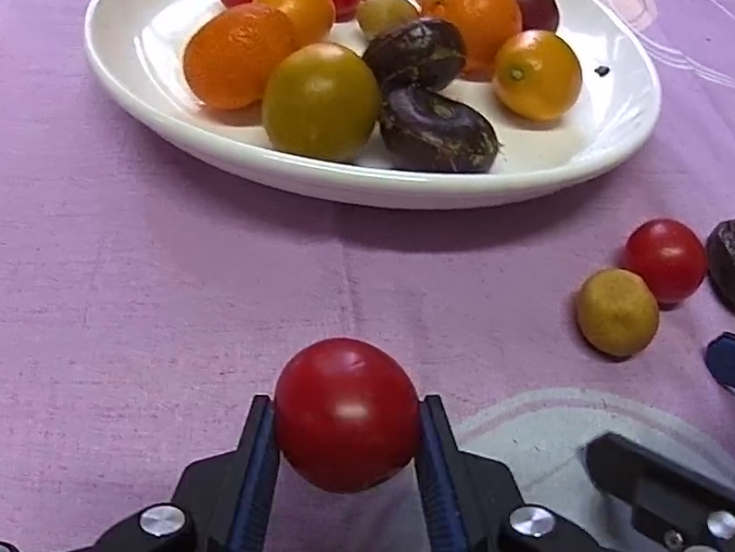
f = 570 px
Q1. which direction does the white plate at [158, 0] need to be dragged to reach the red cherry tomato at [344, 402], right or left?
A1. right

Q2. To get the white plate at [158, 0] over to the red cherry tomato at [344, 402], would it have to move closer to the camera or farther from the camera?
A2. closer

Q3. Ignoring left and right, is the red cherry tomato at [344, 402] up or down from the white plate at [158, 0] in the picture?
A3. down

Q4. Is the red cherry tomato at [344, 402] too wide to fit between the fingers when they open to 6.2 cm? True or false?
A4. false

